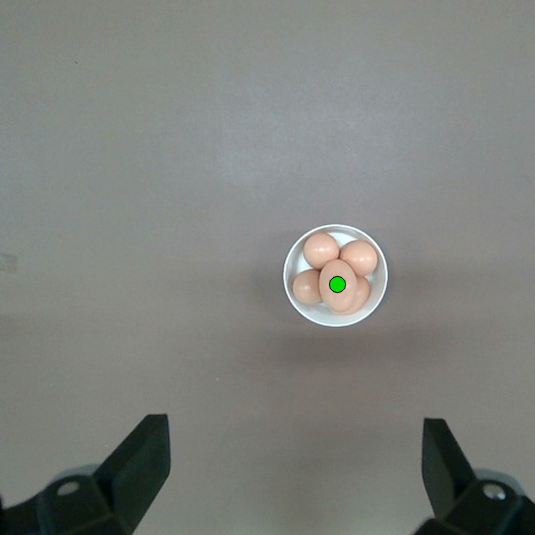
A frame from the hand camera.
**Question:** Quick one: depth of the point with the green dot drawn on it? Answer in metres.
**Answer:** 0.477

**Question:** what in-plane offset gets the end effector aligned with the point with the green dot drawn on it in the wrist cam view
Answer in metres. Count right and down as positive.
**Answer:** 0.024, -0.006

